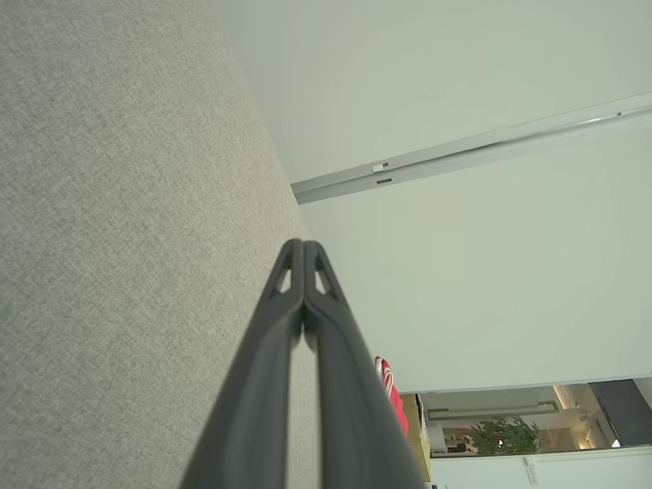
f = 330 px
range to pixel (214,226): 23.0 cm.
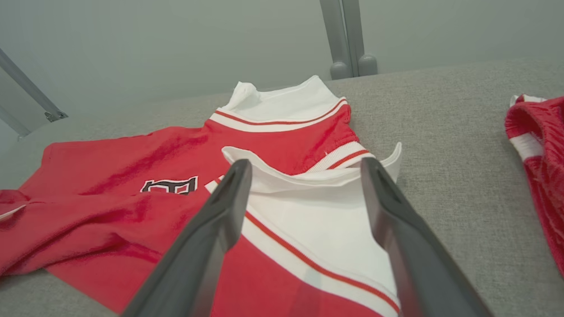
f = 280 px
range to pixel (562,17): 42.0 cm.
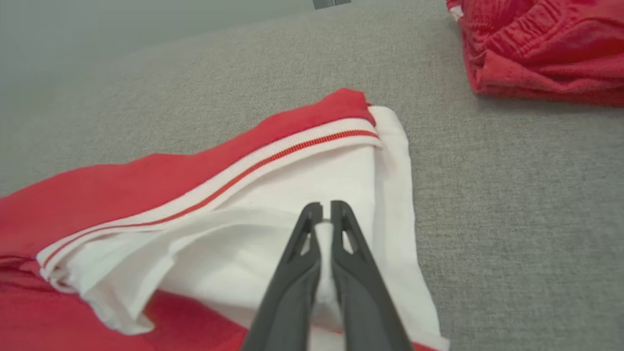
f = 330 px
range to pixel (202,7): 66.6 cm.
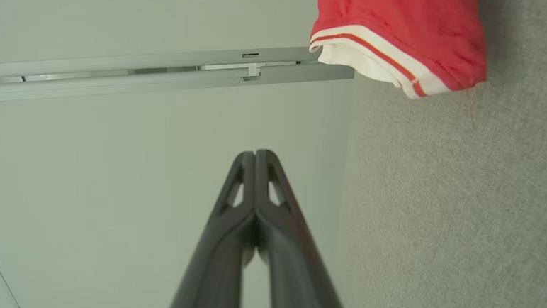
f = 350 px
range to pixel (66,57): 43.2 cm.
